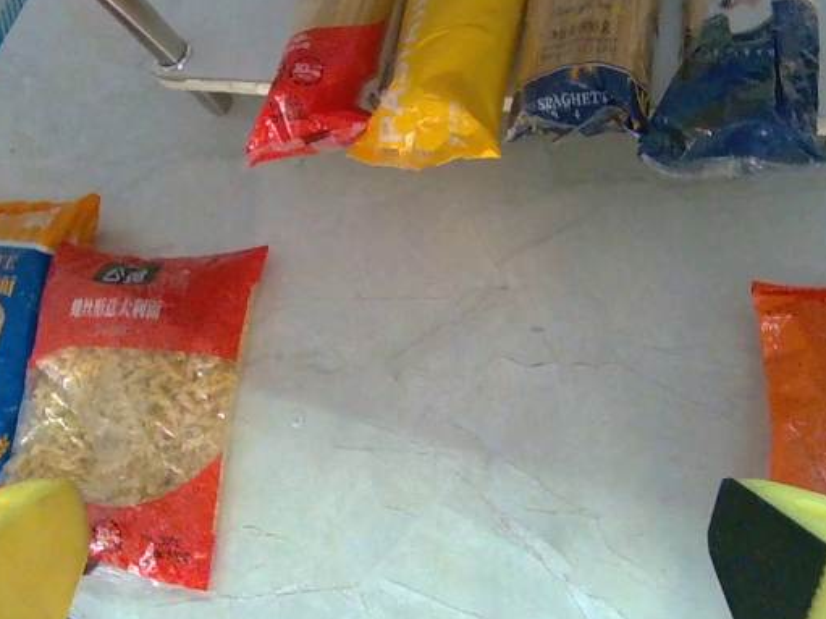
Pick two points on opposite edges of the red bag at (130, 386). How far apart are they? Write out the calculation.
Physical size ~ 20.2 cm
Endpoints: (100, 562), (152, 259)
Apparent size = sqrt((152 - 100)**2 + (562 - 259)**2) = 307 px
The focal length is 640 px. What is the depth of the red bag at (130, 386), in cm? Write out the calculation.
Depth = focal length * physical size / apparent size = 640 * 20.2 / 307 = 42.1 cm
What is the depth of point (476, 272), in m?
0.41
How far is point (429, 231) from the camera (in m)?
0.44
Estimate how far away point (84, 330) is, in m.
0.44
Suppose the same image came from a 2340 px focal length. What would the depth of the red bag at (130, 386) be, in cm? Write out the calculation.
Depth = focal length * physical size / apparent size = 2340 * 20.2 / 307 = 154.0 cm
